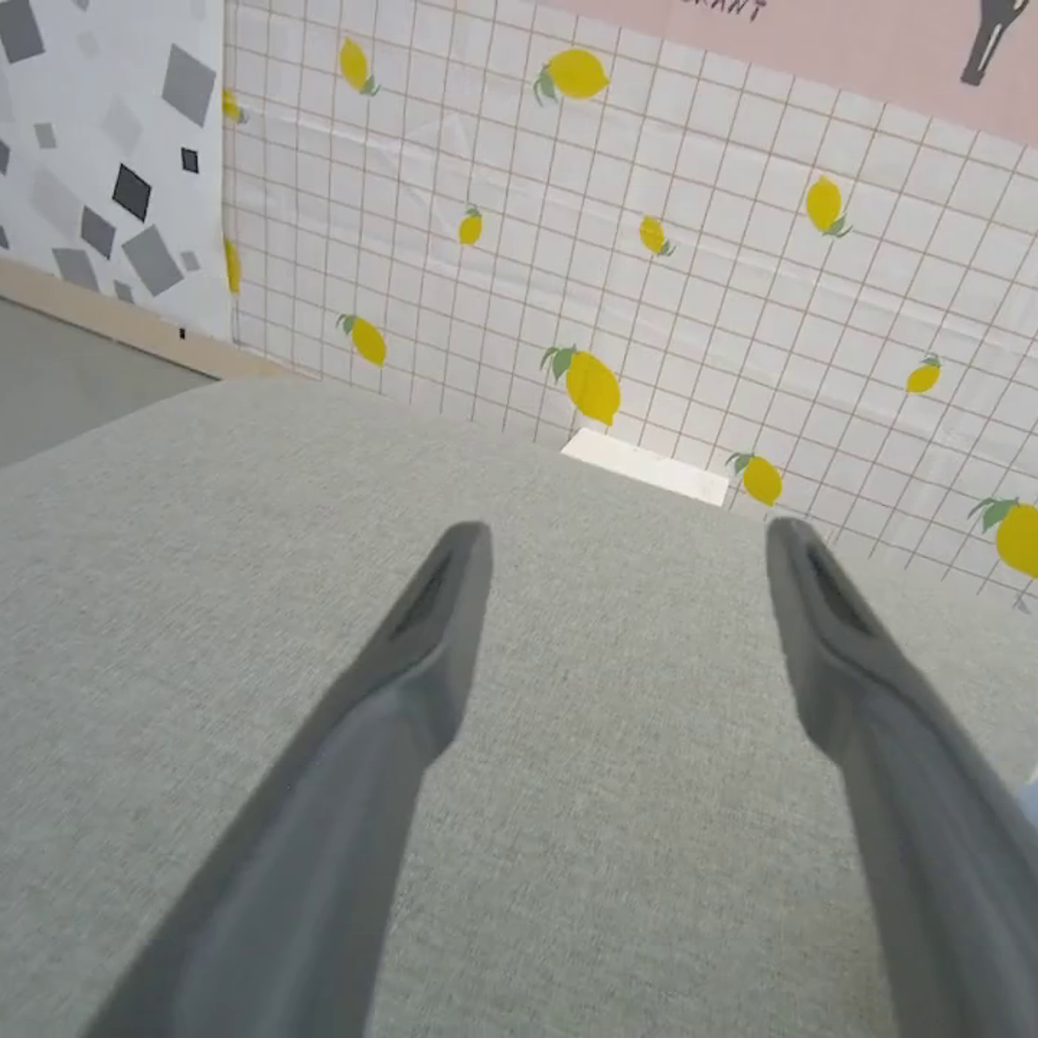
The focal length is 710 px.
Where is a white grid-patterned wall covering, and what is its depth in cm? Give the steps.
Location: (761, 333)
Edges: (659, 450), (781, 74)
Span in pixels = sqrt((781 - 659)**2 + (450 - 74)**2) = 395 px
Physical span ~ 46.6 cm
Depth = focal length * physical span / span in pixels = 710 * 46.6 / 395 = 83.8 cm
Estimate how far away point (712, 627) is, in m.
0.328
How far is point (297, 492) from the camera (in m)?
0.355
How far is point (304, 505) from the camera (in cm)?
34.4
